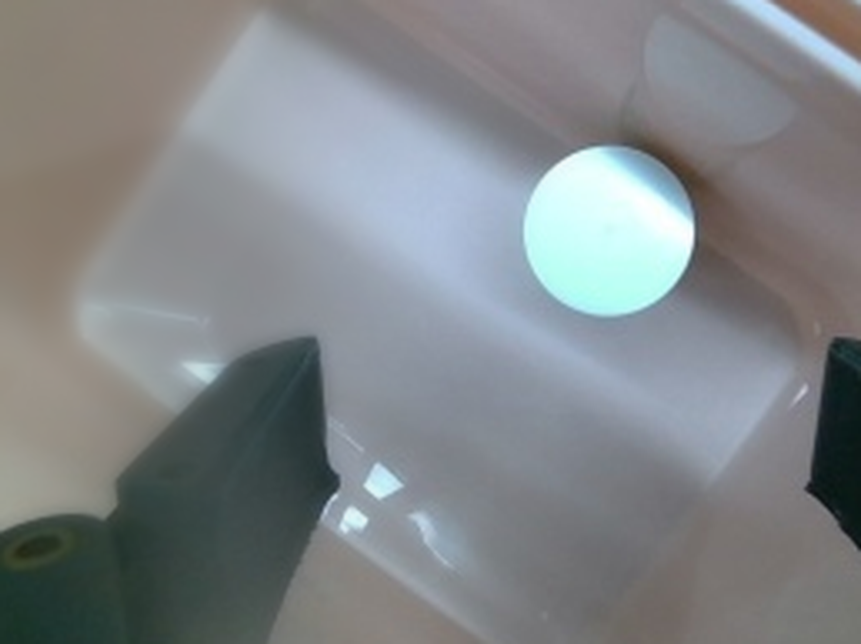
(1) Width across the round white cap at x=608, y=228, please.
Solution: 1.6 in.
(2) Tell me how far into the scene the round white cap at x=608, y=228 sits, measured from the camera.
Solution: 6.7 in.
